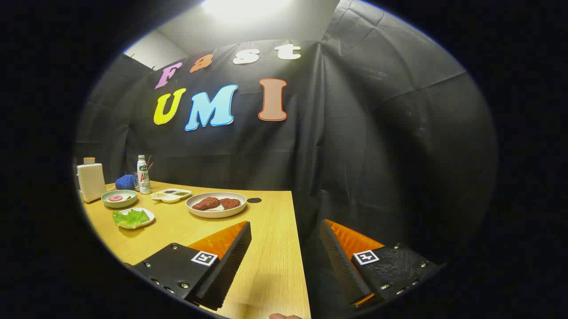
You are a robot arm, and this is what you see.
1. Say the depth of pixel <345, 103>. Reply in plain English.
Approximately 585 mm.
2. Tell me how far into the scene pixel <179, 90> sits, measured from the camera. Reply in plain English.
648 mm from the camera.
3. What distance is pixel <244, 153> from the camera at? Reply in plain English.
I'd estimate 680 mm.
4. Pixel <398, 122> is how far from the camera? Reply in plain English.
Estimated at 478 mm.
5. Estimate depth: pixel <254, 176>. Reply in plain English.
The depth is 679 mm.
6. So how far away from us is pixel <410, 141> in this picture? Reply in plain English.
Around 450 mm.
